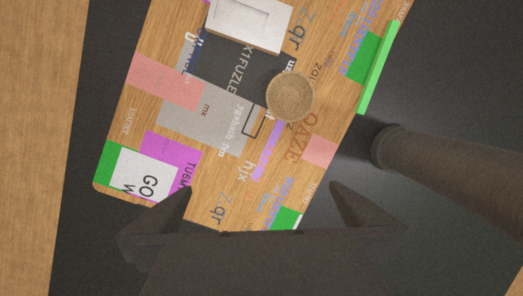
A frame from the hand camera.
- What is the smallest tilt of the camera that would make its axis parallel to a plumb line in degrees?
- 13 deg
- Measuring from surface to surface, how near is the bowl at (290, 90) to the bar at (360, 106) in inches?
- 3.4 in
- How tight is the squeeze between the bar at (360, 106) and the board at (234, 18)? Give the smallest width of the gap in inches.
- 6.3 in
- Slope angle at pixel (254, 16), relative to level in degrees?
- 0 deg
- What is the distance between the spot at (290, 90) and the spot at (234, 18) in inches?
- 5.5 in
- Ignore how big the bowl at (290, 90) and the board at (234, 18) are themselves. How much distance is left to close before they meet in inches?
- 1.2 in
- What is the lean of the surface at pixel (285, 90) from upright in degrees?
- 89 deg
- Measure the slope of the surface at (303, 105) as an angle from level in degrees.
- 49 deg
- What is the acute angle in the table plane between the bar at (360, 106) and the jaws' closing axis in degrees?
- 71 deg
